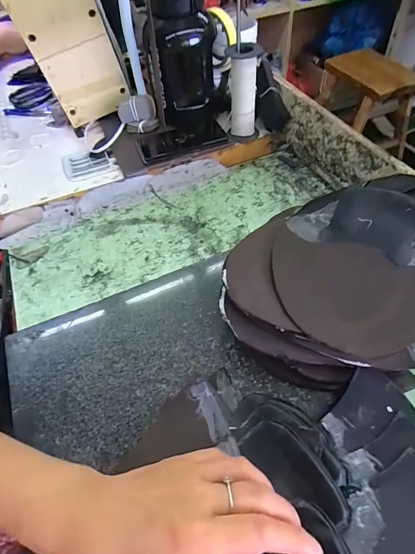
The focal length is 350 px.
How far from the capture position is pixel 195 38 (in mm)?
579

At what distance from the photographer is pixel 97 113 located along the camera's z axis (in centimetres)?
68.4

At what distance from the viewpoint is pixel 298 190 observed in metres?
0.59

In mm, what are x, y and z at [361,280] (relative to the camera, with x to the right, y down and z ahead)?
(150, 3, 337)

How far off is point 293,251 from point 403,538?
25.1 centimetres

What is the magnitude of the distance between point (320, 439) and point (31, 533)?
0.20 m

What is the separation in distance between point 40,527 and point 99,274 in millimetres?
335

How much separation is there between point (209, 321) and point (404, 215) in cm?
22.9

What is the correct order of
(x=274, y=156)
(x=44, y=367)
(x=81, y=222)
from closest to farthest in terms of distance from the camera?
(x=44, y=367)
(x=81, y=222)
(x=274, y=156)

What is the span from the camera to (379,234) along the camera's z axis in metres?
0.35

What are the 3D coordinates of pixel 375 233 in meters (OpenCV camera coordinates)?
(0.171, -0.044, 0.351)

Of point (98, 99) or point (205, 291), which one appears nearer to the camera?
point (205, 291)

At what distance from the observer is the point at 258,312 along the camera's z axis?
321mm

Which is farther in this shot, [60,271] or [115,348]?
[60,271]

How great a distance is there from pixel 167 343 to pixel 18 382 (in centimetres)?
16.4

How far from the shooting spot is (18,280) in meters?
0.49

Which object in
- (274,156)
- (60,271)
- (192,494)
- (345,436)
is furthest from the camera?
(274,156)

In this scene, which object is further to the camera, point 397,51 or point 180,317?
point 397,51

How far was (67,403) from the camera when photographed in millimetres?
353

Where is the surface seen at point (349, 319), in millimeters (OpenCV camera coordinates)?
(130, 39, 316)

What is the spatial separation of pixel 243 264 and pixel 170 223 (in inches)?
8.90

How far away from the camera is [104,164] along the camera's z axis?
0.62 metres

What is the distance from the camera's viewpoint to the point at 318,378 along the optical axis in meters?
0.33
